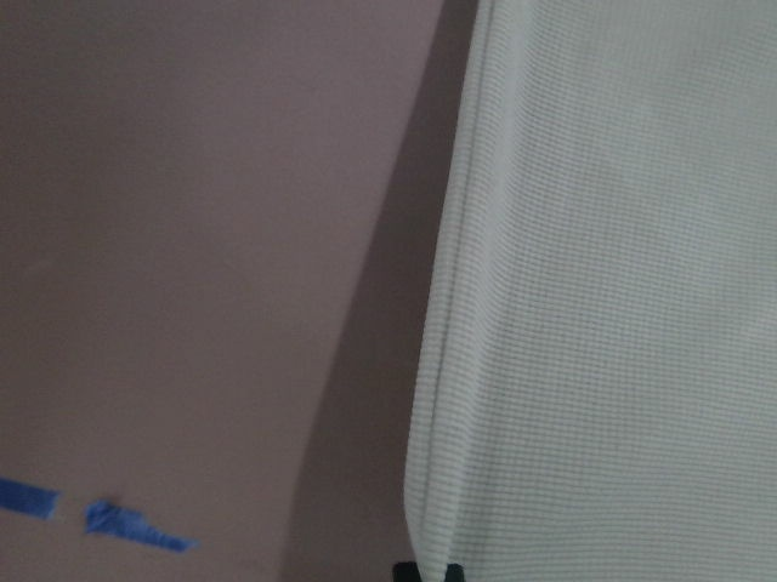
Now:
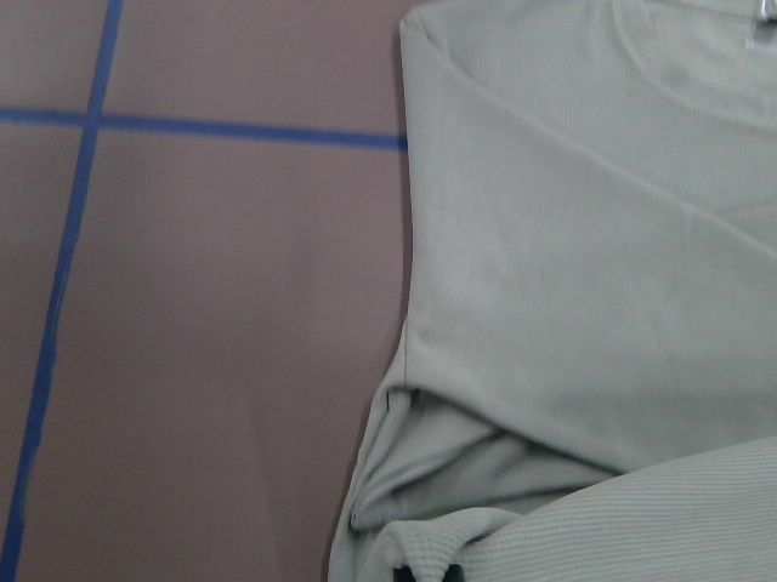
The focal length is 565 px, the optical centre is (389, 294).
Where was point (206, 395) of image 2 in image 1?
out of view
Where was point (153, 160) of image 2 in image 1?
out of view
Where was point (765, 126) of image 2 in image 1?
out of view
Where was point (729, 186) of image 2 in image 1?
out of view
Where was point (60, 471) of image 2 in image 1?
out of view
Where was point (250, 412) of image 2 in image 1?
out of view
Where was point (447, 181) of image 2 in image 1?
out of view
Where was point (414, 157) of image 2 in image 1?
out of view
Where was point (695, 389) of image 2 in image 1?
out of view
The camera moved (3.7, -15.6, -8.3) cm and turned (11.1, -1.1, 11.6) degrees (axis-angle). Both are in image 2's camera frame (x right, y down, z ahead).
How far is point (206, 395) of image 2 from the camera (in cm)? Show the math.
Match in image 1: out of view, so can't triangulate
Depth: about 32.1 cm
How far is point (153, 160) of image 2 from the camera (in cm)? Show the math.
Match in image 1: out of view, so can't triangulate
Depth: about 35.0 cm
